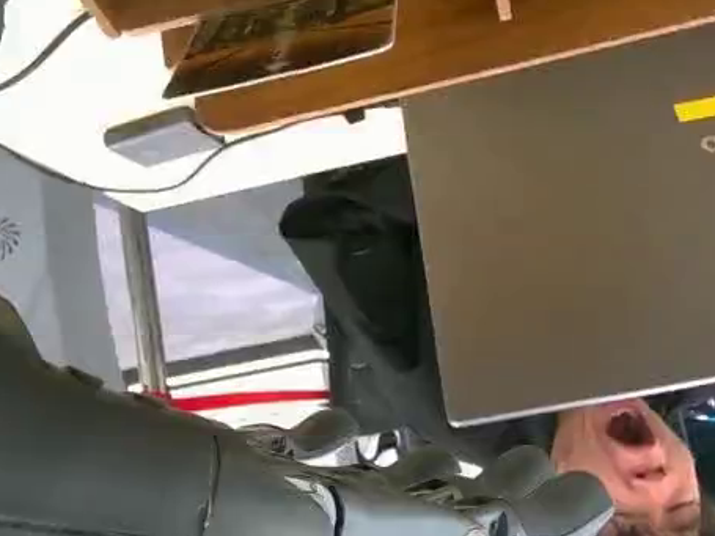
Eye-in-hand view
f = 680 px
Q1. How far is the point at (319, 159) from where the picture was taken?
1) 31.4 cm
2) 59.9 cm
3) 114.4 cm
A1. 2

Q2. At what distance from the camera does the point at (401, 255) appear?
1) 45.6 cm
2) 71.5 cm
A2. 2

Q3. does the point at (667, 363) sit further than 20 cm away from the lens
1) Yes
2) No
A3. 1

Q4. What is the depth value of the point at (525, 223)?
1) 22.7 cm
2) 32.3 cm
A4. 2

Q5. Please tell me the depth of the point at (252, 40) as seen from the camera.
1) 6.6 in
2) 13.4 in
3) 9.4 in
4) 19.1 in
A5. 1

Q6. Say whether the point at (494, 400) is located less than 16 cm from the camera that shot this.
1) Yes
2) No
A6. 2

